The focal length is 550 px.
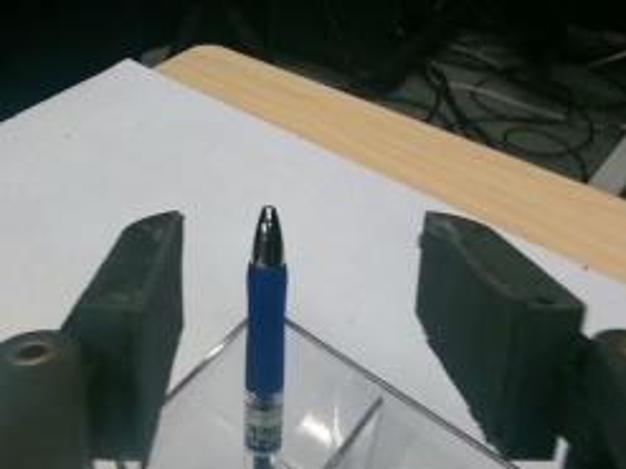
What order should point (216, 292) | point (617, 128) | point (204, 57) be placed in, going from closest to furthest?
point (216, 292), point (204, 57), point (617, 128)

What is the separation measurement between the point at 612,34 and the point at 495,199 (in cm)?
162.4

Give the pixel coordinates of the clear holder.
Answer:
(351, 439)

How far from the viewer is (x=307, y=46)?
5.110ft

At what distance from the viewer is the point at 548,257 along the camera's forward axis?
12.61 inches

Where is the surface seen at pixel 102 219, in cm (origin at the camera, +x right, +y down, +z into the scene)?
(-13.4, -1.0, 33.9)

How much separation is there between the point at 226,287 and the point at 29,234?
0.14 m

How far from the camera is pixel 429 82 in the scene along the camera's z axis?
5.606 feet

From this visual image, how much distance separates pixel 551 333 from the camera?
73 millimetres

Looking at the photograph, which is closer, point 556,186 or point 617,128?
point 556,186

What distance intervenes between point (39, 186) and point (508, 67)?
1.69m

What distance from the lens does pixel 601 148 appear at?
148.0 centimetres

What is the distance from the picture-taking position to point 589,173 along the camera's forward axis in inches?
55.33

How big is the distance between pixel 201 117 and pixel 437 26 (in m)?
1.50

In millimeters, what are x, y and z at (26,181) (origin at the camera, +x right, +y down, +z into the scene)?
(-200, -37, 365)

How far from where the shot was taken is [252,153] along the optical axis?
388mm

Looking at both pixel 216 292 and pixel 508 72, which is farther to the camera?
pixel 508 72

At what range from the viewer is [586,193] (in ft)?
1.28
